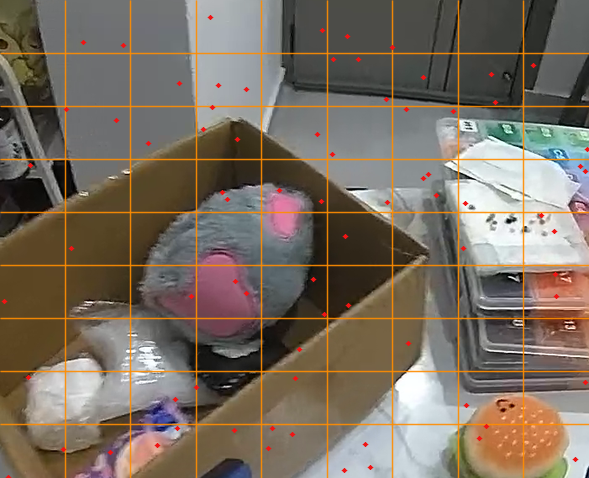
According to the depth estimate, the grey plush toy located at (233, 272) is 11.9 in from the camera.
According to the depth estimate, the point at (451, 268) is 15.7 in from the camera.
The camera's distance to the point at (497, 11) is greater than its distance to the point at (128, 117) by 27.5 in.
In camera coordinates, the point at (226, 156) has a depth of 14.7 in.
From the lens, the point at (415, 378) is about 13.7 in away.
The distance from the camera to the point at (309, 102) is 74.1 in.
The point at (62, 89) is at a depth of 37.3 in.
